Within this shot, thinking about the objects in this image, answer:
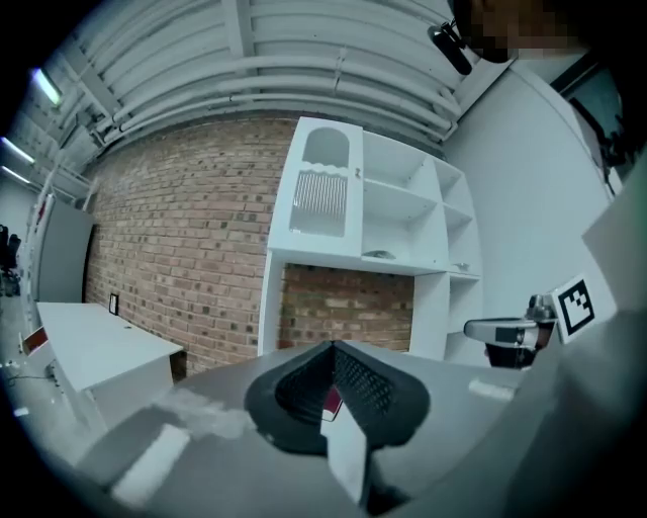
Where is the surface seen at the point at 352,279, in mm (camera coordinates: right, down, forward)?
(135, 88, 796)

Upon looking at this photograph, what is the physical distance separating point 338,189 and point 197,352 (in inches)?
42.23

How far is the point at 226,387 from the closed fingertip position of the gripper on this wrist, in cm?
8.1

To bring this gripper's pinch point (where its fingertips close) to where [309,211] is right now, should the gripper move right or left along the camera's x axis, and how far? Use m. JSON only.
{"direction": "left", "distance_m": 0.065}

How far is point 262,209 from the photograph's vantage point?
0.792 m

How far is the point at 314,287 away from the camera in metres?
0.764

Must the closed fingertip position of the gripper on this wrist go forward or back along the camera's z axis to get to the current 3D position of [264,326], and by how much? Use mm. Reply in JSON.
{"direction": "forward", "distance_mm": 323}

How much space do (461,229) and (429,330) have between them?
0.598 m

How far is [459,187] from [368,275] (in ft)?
2.642

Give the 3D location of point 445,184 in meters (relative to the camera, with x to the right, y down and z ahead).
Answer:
(0.774, -0.514, 0.787)

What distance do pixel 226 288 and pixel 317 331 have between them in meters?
0.518

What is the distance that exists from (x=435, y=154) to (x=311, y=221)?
59.87 inches

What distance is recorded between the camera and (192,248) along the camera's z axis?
70.4 cm

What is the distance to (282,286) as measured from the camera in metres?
0.744

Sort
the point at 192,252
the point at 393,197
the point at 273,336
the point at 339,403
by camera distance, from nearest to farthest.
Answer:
the point at 339,403 → the point at 273,336 → the point at 393,197 → the point at 192,252

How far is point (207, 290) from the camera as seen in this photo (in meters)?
0.686

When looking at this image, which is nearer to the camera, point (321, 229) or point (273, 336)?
point (321, 229)

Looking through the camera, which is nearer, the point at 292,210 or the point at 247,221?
the point at 292,210

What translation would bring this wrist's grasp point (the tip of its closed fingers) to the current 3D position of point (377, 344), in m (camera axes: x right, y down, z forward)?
(0.271, 0.395, 0.652)

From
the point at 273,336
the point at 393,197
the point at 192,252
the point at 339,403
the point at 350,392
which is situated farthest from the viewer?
the point at 192,252

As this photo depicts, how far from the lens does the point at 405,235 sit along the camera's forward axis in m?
0.802

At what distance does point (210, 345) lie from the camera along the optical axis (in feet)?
2.103

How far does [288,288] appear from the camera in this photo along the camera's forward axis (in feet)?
2.449

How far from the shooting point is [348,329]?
755mm

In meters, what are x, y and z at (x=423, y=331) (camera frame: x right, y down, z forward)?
(0.468, 0.332, 0.636)

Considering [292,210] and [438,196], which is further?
[438,196]

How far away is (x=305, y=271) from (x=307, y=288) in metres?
0.088
